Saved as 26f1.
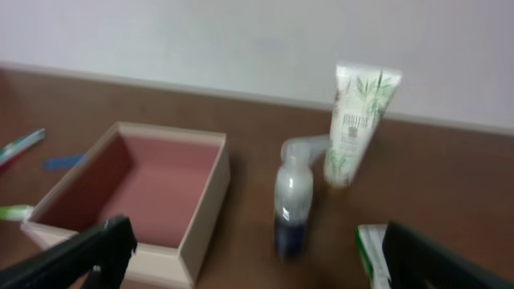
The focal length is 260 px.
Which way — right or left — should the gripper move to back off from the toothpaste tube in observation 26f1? left
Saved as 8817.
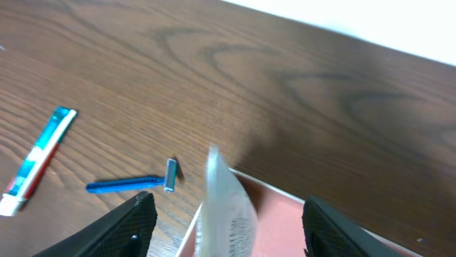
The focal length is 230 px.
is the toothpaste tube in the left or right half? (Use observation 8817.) left
